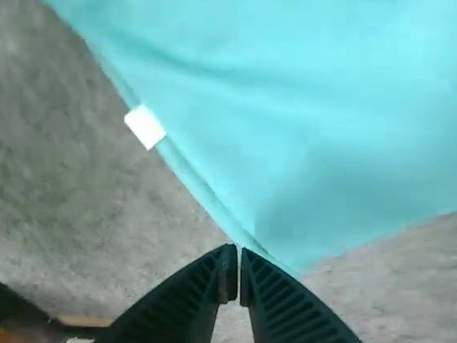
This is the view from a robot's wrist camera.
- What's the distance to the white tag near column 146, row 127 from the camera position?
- 160 mm
